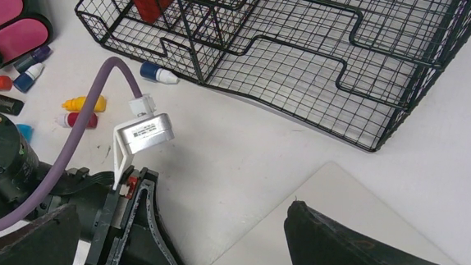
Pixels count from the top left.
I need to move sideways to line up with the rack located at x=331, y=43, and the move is 7.1 in to the right.
